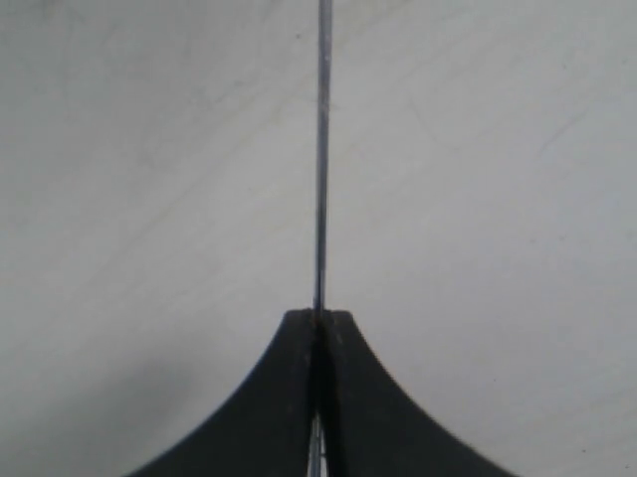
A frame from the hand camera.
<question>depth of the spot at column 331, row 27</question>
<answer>13.5cm.</answer>
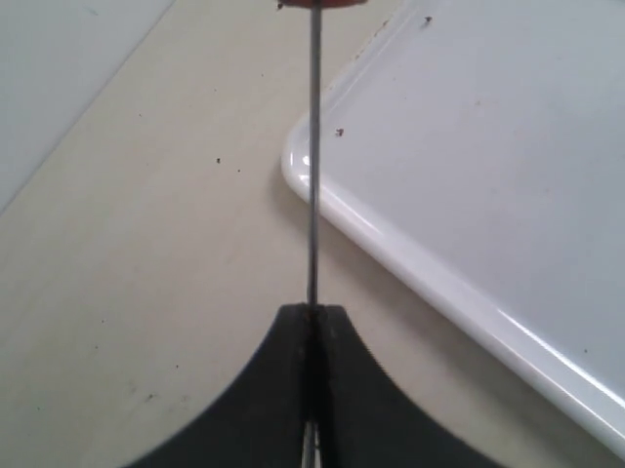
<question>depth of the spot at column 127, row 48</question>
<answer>40.2cm.</answer>
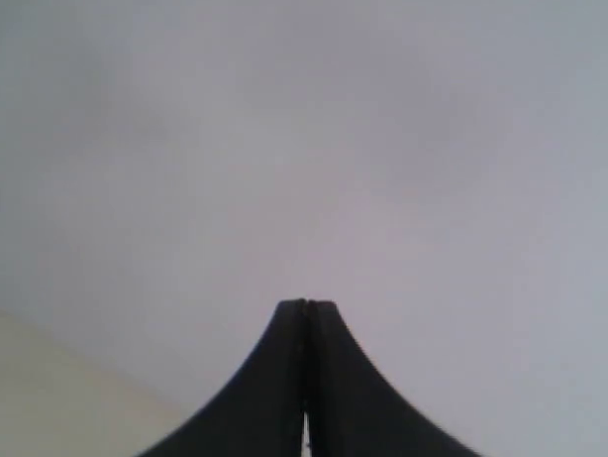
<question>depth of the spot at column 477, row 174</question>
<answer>53.0cm.</answer>
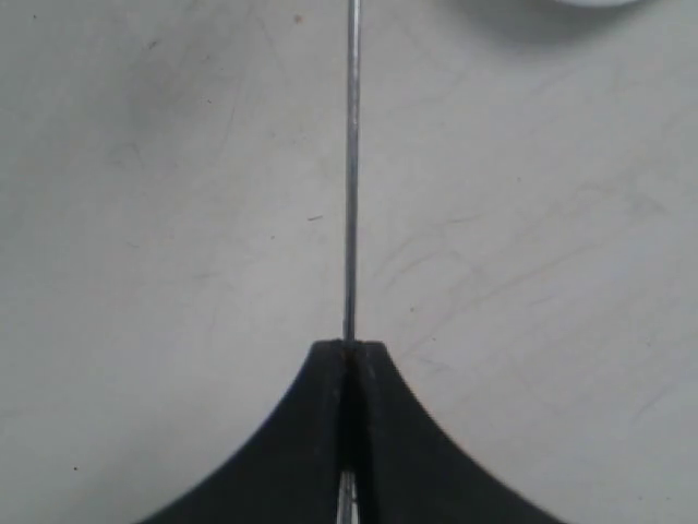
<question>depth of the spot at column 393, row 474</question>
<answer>6.9cm.</answer>
